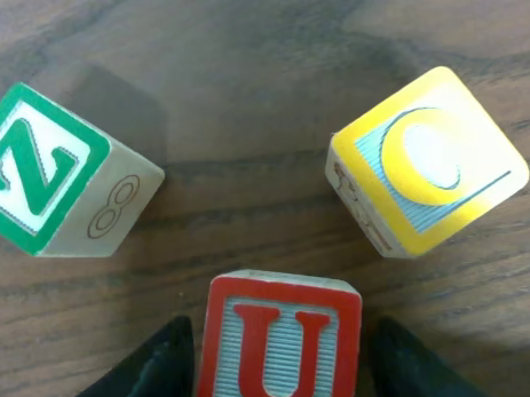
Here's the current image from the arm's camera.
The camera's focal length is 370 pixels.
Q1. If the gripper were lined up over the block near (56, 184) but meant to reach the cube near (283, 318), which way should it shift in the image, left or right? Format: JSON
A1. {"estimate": "right"}

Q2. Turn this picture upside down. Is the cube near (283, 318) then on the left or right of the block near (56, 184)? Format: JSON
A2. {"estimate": "left"}

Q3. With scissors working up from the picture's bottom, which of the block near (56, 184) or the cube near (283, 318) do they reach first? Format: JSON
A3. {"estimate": "the cube"}

